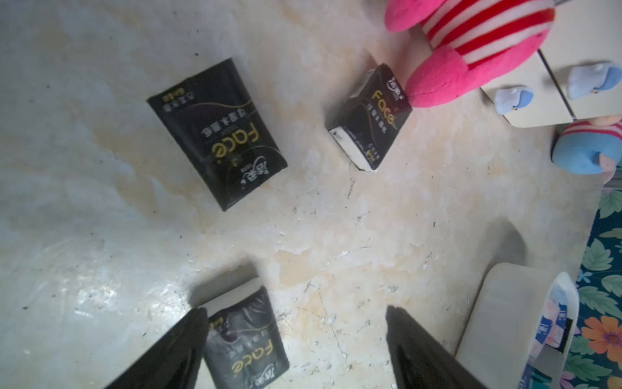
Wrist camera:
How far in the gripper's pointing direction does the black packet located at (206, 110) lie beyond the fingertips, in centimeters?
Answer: 5.4 cm
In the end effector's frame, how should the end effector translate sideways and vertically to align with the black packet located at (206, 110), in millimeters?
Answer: left 48 mm, up 75 mm
